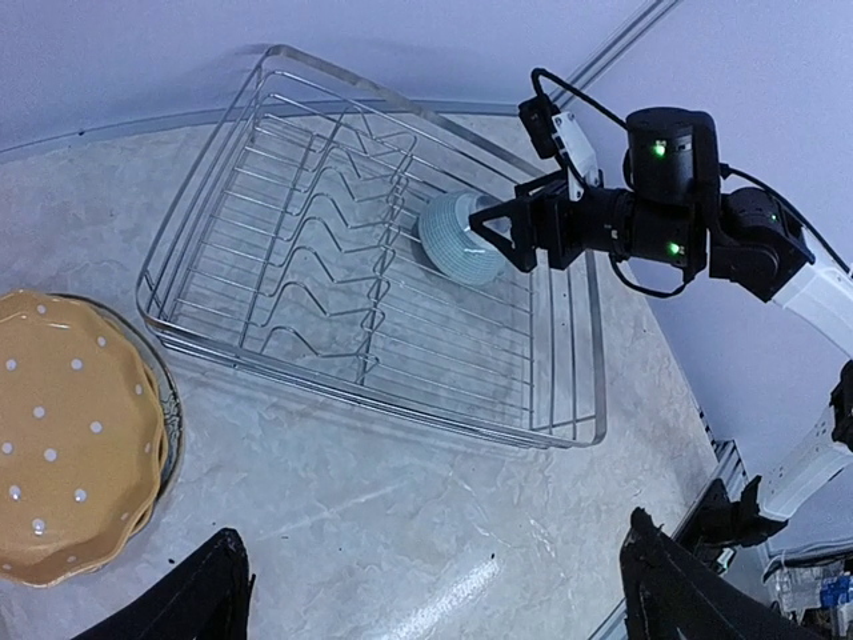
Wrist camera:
Measured along the approach axis, the fingertips are short of the dish rack seen at 288,272 by 13.6 in.
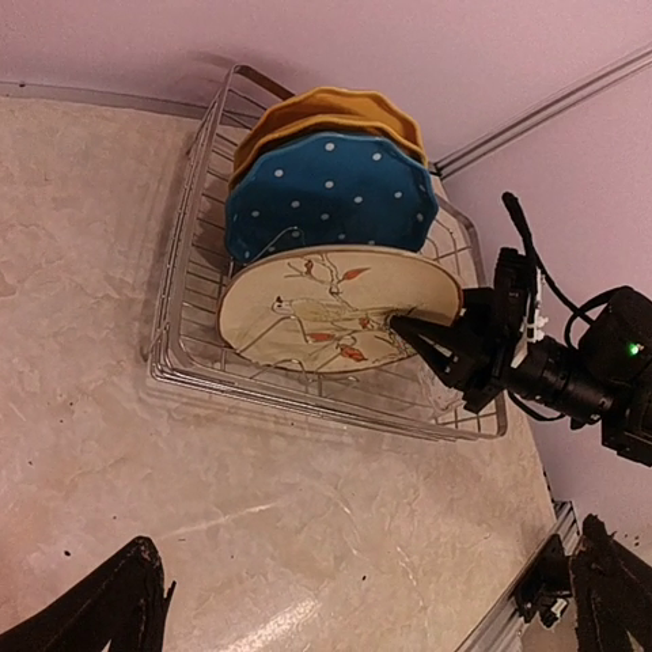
Measured along the approach axis, the fingertips are short of the blue dotted plate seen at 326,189 by 14.0 in.
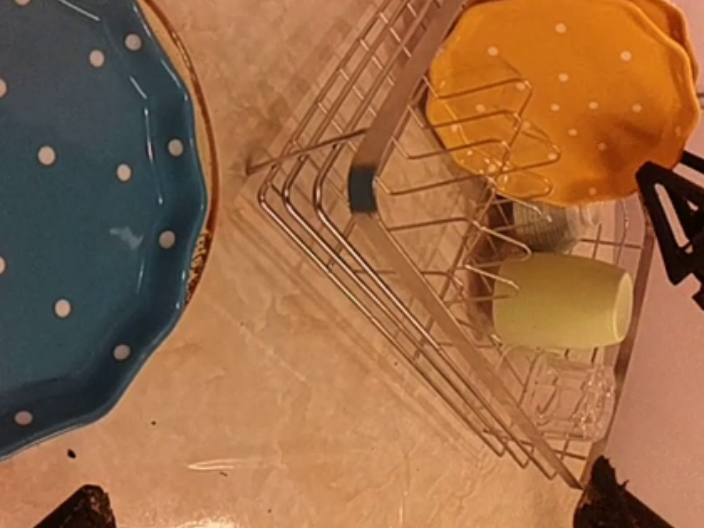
Measured along the approach axis, the fingertips are short of the pale green mug by 11.2 in.
